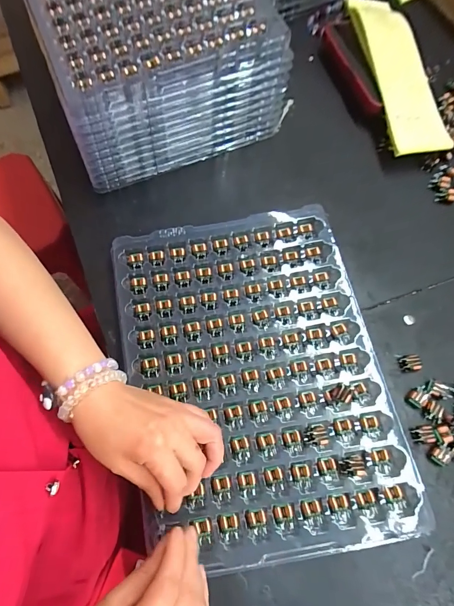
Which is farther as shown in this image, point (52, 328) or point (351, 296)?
point (351, 296)

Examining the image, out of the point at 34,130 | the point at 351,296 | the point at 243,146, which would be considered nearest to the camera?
the point at 351,296

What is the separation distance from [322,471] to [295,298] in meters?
0.171

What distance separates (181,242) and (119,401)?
20.4cm

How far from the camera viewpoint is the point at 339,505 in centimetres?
26.5

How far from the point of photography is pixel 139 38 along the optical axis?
15.76 inches

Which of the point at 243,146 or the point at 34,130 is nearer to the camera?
the point at 243,146

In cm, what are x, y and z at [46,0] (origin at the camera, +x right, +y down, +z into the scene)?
(-21.3, -33.1, 43.2)

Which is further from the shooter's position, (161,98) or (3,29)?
(3,29)

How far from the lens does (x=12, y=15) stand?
546 mm

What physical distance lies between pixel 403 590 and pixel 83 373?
0.315 meters

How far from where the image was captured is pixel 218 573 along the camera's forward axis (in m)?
0.231

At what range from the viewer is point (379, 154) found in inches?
18.80

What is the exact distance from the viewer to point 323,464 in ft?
0.923

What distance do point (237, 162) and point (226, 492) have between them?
39.8 centimetres

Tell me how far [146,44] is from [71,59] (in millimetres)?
79

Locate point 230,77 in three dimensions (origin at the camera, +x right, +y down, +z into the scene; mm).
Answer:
(-3, -221, 401)

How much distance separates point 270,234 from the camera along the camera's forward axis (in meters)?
0.395

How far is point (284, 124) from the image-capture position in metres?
0.503

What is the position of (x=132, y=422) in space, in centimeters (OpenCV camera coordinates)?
(-7.0, 8.9, 21.8)

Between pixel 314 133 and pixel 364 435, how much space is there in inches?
15.69

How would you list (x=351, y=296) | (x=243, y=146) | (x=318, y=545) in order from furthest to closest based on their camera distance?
(x=243, y=146) → (x=351, y=296) → (x=318, y=545)

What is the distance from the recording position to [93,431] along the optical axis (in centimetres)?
21.3
